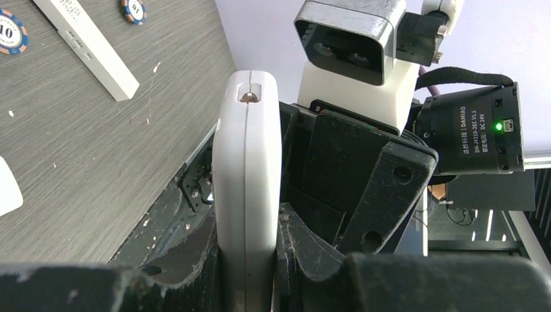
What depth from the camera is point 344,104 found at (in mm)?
178

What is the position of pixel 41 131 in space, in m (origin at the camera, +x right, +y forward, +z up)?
(-0.230, 0.312, 0.024)

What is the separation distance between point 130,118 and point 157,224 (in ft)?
0.498

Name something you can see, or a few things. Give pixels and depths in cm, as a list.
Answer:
- remote [245, 147]: 7.5 cm

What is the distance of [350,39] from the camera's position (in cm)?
13.8

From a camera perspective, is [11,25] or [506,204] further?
[506,204]

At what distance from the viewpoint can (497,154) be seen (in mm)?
198

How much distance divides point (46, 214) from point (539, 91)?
35.07 inches

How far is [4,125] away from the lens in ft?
0.918

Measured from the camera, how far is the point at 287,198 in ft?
0.642

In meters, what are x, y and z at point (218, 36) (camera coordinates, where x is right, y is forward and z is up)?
(-0.123, 0.701, 0.254)

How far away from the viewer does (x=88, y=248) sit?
35.1 centimetres

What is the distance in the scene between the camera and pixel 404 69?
6.27 inches

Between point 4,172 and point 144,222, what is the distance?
19.1 cm

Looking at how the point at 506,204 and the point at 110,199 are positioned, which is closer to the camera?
the point at 110,199

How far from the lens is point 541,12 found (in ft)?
2.075

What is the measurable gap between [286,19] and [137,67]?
15.41 inches

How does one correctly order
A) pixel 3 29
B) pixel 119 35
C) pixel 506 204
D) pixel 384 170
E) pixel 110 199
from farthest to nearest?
pixel 506 204 > pixel 119 35 > pixel 110 199 > pixel 3 29 > pixel 384 170
